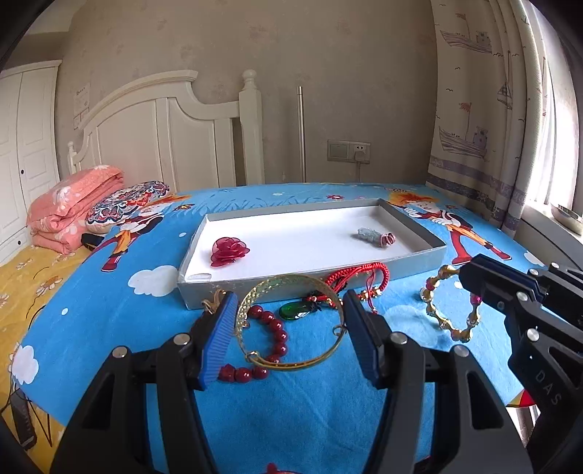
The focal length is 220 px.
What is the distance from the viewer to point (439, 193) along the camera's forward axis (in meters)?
0.56

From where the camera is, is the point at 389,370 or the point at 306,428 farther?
the point at 306,428

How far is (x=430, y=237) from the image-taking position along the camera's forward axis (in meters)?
0.25

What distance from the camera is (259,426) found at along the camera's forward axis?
103 mm

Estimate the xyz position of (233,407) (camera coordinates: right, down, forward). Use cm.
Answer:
(-3.8, 11.0, 11.4)

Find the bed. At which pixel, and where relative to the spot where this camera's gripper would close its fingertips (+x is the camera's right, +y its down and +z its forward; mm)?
(328, 419), offset (24, 78, -24)

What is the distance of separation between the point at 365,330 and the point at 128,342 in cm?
20.0

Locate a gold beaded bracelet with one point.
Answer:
(452,310)

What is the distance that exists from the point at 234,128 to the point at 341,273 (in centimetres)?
85.4

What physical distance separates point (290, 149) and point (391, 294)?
799mm

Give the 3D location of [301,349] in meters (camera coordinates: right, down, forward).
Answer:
(0.008, 0.084, 0.158)

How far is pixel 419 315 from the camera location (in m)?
0.18

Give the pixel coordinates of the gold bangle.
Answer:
(292,321)

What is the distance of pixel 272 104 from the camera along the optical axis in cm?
79.8

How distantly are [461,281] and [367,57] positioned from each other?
94.8 cm

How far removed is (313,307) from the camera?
0.19 meters

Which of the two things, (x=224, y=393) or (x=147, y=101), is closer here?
(x=224, y=393)

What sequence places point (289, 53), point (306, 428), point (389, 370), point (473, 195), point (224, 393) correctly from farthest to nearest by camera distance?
point (289, 53) > point (473, 195) > point (224, 393) > point (306, 428) > point (389, 370)

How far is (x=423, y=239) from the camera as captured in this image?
0.27m

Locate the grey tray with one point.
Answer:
(313, 272)

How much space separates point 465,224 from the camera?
1.161ft
